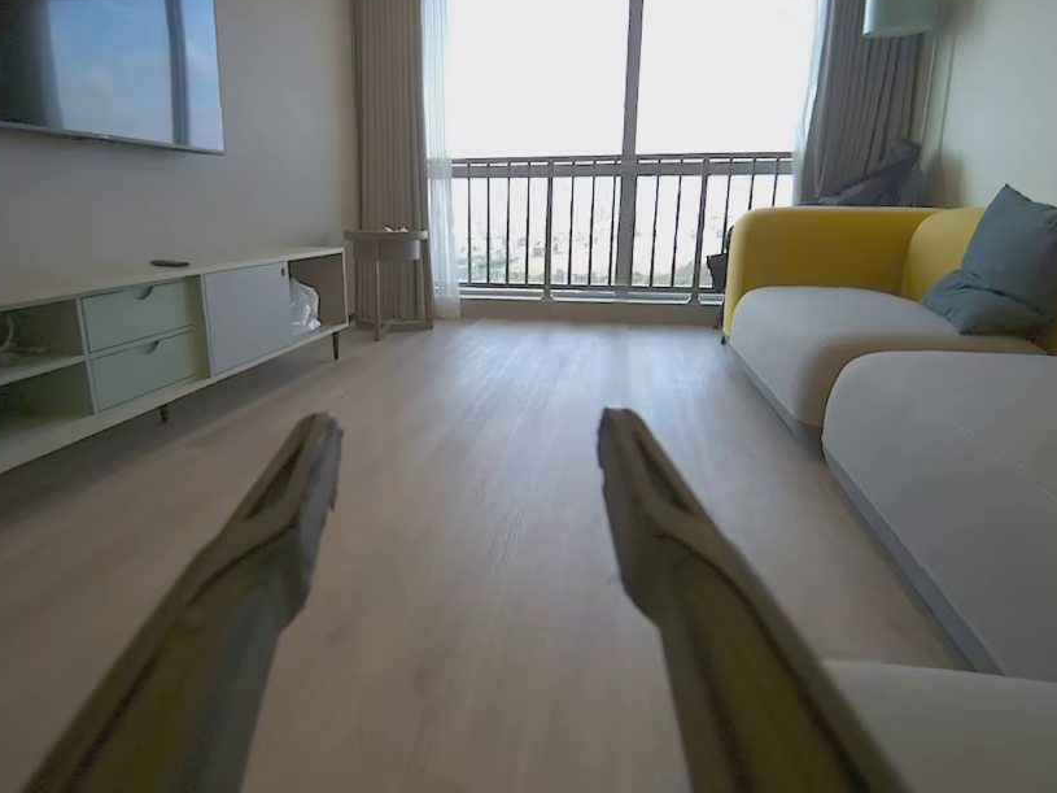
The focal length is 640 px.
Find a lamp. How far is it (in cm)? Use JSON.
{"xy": [900, 7], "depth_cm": 283.8}
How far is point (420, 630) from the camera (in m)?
1.043
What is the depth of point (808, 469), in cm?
163.4
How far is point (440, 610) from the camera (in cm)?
109.2
